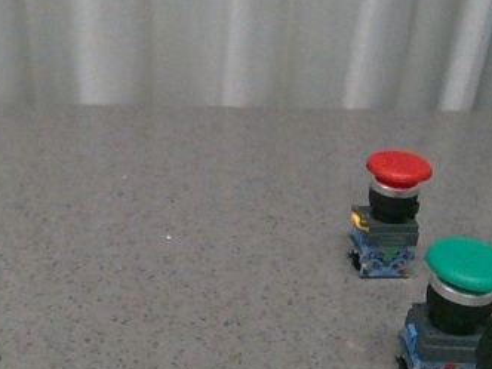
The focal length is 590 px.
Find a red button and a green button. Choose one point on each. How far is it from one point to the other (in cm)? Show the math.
Red button: pixel (397, 169), depth ~ 35.2 cm
Green button: pixel (467, 263), depth ~ 26.9 cm
Difference in the image plane ~ 5.0 cm
Depth difference = 35.2 - 26.9 = 8.3 cm
Straight-line distance = sqrt(difference in the image plane**2 + depth difference**2) = sqrt(5.0**2 + 8.3**2) = 9.7 cm
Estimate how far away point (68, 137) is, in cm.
60.0
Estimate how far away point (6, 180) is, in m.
0.512
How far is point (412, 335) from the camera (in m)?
0.294
